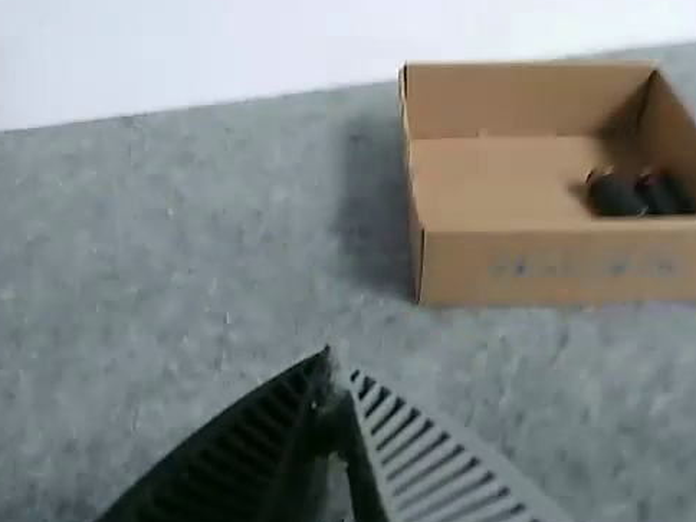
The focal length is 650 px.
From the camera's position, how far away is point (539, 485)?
0.241 metres

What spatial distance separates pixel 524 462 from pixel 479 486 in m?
0.170

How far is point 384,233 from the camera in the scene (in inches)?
13.73

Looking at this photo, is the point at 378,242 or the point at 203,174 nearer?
the point at 378,242

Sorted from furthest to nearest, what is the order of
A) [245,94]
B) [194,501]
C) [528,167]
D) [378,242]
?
[245,94] → [528,167] → [378,242] → [194,501]

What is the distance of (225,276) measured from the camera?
329mm

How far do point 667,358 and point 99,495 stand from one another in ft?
0.786

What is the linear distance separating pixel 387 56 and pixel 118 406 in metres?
0.304

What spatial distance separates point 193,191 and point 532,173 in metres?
0.199

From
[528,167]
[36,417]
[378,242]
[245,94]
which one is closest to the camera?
[36,417]

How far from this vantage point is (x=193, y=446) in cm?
10.3

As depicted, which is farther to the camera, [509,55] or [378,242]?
[509,55]

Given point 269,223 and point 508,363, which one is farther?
point 269,223

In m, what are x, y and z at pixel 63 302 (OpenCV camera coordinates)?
(-0.137, 0.020, 0.320)

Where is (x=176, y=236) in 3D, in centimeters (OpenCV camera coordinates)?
(-9.2, -1.3, 35.4)

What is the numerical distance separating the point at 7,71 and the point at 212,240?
0.185 meters

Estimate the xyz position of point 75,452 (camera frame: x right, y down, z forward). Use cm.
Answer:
(-10.7, 7.5, 26.0)

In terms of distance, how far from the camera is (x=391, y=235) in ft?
1.143

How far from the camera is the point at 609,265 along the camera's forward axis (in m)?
0.287

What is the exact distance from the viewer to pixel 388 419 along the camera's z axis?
11.0 centimetres

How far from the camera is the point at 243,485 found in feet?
0.313

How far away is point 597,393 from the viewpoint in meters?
0.270

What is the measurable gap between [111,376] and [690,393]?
247mm
